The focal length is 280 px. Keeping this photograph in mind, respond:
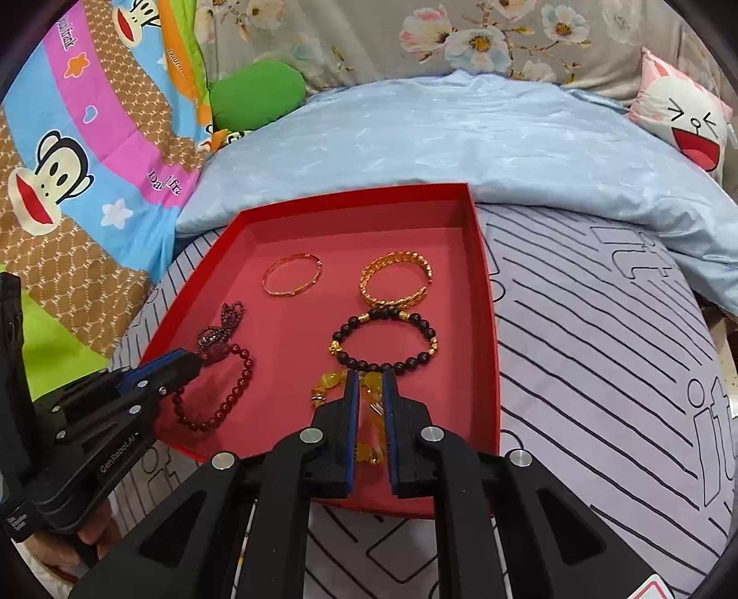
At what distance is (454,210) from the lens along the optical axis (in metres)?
0.24

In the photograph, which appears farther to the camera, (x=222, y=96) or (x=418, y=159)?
(x=222, y=96)

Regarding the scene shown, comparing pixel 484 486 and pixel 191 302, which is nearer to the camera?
pixel 484 486

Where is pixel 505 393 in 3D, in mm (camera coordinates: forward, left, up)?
(152, -80, -49)

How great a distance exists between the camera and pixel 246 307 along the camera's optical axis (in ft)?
0.81

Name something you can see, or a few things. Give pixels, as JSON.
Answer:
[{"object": "red tray", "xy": [485, 295]}, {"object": "yellow bead bracelet", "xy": [373, 413]}, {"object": "dark red bead bracelet", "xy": [234, 394]}]

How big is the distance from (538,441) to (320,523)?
130mm

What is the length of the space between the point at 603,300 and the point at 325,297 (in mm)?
229

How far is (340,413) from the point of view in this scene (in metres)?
0.09

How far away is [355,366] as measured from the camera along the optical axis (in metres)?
0.18

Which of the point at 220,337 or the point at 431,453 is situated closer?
the point at 431,453

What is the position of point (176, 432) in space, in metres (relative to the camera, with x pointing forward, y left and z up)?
(0.173, 0.153, -0.097)

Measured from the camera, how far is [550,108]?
0.45 meters

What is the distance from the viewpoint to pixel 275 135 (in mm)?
555

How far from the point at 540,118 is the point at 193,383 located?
26.74 inches

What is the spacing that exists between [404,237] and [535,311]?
137 mm

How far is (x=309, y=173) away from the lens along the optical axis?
1.100 feet

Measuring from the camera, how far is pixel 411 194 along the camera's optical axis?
0.24 metres
